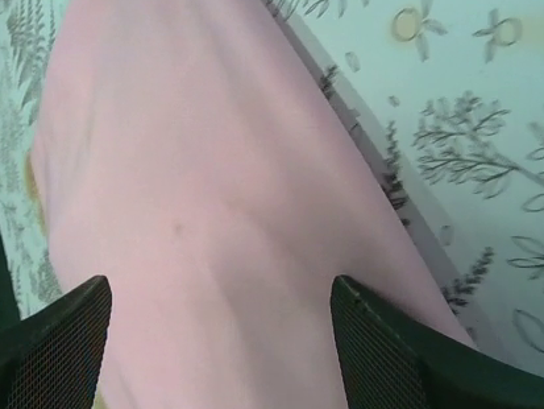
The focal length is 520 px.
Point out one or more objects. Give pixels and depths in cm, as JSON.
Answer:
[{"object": "pink shirt", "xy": [171, 96], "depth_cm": 20.3}]

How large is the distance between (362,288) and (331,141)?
0.145 feet

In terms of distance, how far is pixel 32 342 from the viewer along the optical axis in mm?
90

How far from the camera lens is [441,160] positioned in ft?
0.45

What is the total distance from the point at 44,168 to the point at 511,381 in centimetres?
30.3

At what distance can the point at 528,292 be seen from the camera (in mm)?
123

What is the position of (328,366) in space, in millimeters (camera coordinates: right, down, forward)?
(17, 48, 154)

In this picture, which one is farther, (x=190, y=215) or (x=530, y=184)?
(x=190, y=215)

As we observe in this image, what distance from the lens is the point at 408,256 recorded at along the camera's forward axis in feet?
0.46

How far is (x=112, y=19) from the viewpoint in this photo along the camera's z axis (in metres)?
0.23

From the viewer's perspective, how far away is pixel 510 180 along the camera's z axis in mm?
125

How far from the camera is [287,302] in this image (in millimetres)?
164

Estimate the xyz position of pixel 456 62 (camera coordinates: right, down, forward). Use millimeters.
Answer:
(45, -35, 133)

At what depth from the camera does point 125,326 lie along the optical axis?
229mm

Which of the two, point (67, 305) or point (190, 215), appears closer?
point (67, 305)

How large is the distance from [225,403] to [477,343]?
0.309 ft

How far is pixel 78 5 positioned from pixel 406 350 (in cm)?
23.5

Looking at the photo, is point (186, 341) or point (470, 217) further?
point (186, 341)
